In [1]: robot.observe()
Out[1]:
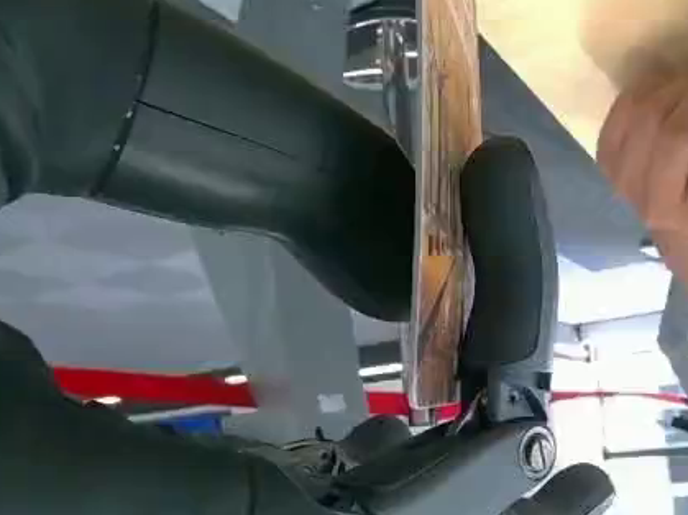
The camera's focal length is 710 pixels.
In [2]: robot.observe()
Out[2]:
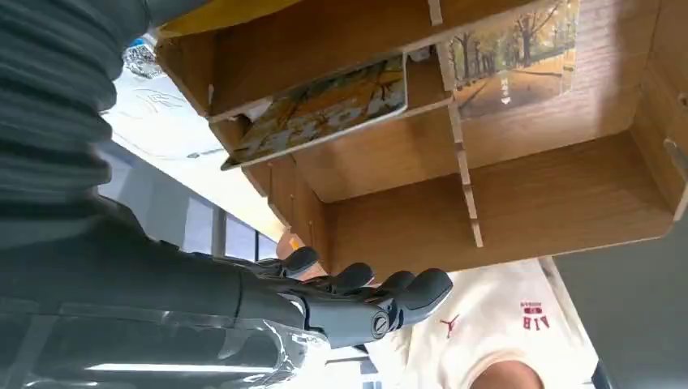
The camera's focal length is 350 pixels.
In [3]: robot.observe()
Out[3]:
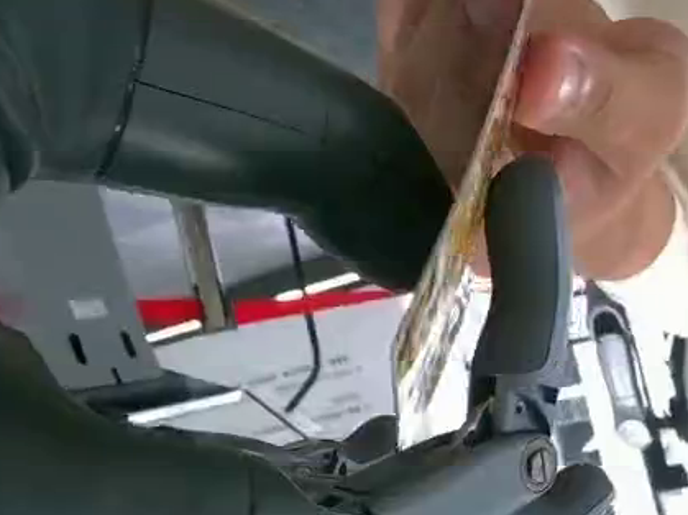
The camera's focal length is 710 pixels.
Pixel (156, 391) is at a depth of 45.4 inches.
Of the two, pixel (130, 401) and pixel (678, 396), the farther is pixel (678, 396).
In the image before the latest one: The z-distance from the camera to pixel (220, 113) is 6.0 inches.
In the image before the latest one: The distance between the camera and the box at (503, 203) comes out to 9.3 inches.
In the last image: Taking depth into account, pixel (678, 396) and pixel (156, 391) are 48.1 inches apart.
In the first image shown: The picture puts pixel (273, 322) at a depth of 45.8 inches.
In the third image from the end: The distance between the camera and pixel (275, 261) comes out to 47.6 inches.
